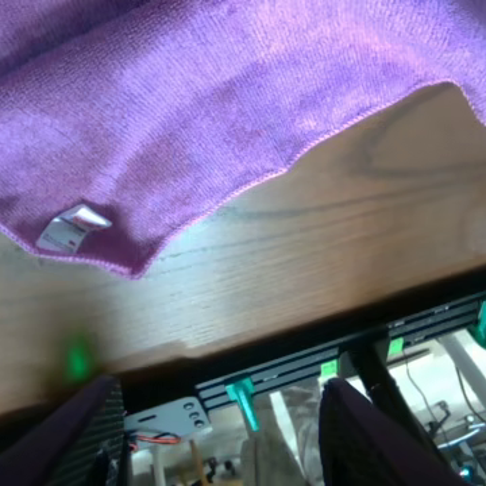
Seen from the wrist camera, if the gripper carried a box over to the white tag seen at (76, 222), which way would the gripper move, left or right?
left
Which way does the cloth seen at (127, 107) travel if it's shoved outward, away from the photo's middle, left or right?
left
